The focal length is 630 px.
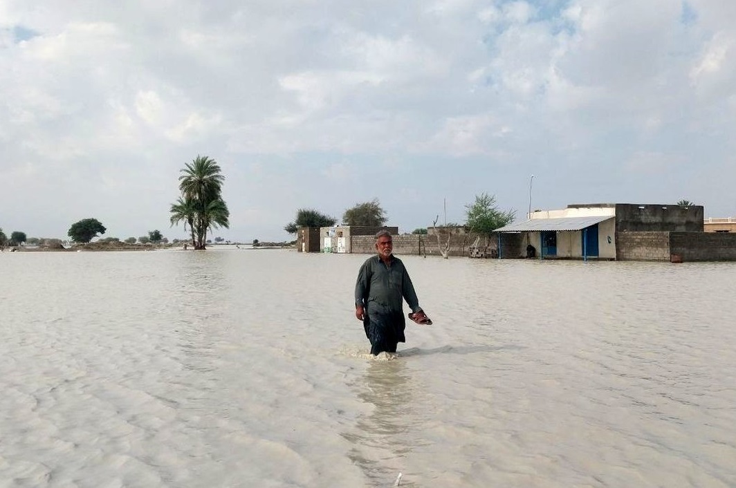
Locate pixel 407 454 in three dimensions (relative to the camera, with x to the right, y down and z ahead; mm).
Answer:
(231, 1247, 3754)

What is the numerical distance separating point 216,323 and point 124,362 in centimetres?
306

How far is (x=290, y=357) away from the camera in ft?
22.9

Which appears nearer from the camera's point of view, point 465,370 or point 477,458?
point 477,458

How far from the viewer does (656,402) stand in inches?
191

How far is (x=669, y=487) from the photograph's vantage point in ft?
10.5

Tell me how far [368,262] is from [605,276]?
575 inches

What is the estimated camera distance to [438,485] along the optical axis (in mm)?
3277

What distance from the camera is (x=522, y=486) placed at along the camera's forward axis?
325 centimetres

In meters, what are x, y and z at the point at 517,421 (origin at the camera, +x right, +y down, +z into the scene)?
(1.04, 1.24, 4.41)

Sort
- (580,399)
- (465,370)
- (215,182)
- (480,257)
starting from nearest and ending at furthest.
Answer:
(580,399)
(465,370)
(480,257)
(215,182)

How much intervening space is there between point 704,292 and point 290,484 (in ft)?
43.8

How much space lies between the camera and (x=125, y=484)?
333 cm

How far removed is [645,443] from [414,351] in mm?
3605

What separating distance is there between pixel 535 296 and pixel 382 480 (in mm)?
10959

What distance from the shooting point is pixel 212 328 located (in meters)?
9.23

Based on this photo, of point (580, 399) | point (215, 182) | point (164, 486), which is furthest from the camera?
point (215, 182)

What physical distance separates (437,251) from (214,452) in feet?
132

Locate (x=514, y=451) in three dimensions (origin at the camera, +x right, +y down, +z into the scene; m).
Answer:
(0.88, 1.24, 3.78)

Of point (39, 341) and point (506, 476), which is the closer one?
point (506, 476)

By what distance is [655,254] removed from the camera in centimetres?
2855

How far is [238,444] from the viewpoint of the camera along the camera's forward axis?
157 inches

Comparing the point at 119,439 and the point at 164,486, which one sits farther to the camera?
the point at 119,439
